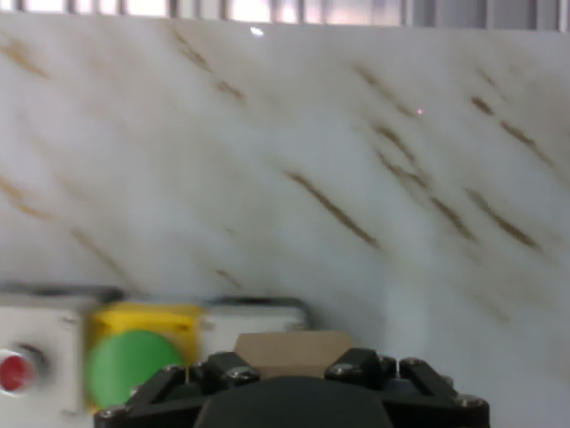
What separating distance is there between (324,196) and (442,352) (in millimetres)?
154

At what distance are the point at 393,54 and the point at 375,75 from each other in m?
0.021

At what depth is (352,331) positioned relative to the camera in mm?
424

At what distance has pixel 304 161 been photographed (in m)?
0.419

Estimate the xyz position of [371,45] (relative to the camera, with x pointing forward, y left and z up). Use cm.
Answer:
(41.4, -6.7, 13.0)

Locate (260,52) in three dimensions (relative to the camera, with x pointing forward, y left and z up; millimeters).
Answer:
(417, 19, 125)

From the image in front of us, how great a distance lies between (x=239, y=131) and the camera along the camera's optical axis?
420 millimetres

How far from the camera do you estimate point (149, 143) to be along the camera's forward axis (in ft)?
1.386

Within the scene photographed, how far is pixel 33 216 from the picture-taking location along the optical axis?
0.428 metres

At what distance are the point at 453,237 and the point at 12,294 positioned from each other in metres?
0.338

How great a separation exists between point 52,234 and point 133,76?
0.139m

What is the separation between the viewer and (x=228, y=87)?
0.419 m

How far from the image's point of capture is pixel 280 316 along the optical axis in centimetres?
35.9

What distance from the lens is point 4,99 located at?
1.391 ft

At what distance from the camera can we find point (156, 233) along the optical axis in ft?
1.395

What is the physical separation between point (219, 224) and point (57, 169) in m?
0.132

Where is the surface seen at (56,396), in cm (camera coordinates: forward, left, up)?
(35.0, 14.6, -11.6)

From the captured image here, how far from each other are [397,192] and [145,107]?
0.680 ft
